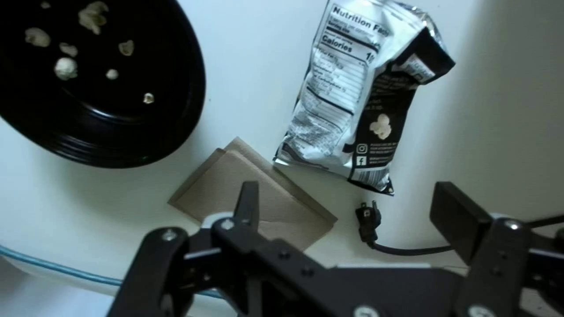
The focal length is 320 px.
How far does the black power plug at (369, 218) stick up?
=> Its top is 2.3 cm up.
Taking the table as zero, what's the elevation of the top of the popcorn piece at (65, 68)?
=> It reaches 1.7 cm.
